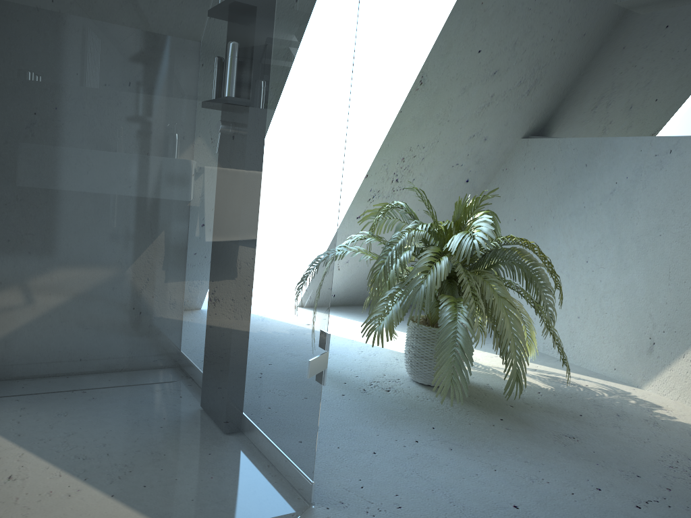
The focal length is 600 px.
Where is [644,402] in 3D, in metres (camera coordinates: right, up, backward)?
(1.36, -0.65, -2.73)

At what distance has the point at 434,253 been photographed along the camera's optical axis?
241 cm

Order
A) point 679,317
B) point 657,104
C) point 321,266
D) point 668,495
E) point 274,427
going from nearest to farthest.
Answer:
point 274,427
point 321,266
point 668,495
point 679,317
point 657,104

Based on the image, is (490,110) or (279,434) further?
(490,110)

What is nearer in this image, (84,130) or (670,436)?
(84,130)

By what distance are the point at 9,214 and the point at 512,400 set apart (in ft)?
7.54

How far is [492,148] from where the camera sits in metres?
3.59

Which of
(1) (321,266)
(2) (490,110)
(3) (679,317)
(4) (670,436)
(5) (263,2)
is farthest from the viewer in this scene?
(2) (490,110)

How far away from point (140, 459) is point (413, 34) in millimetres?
2619

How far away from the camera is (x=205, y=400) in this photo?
42.0 inches

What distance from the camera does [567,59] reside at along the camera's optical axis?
3271mm

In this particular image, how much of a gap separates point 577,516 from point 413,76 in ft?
7.00

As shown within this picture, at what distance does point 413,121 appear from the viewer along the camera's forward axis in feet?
10.5

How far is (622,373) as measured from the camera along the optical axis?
302 cm

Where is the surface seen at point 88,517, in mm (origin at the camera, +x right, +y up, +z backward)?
(-362, -364, -841)

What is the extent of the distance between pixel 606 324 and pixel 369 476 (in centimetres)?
187

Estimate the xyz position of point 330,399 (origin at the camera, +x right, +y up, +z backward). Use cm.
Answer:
(-6, -56, -237)

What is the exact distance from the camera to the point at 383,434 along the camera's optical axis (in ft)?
6.85

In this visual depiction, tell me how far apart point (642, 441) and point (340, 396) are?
1160mm

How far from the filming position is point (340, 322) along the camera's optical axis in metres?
3.70

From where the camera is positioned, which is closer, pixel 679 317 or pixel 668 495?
pixel 668 495

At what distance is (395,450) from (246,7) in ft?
4.79

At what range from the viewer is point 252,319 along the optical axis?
1173mm
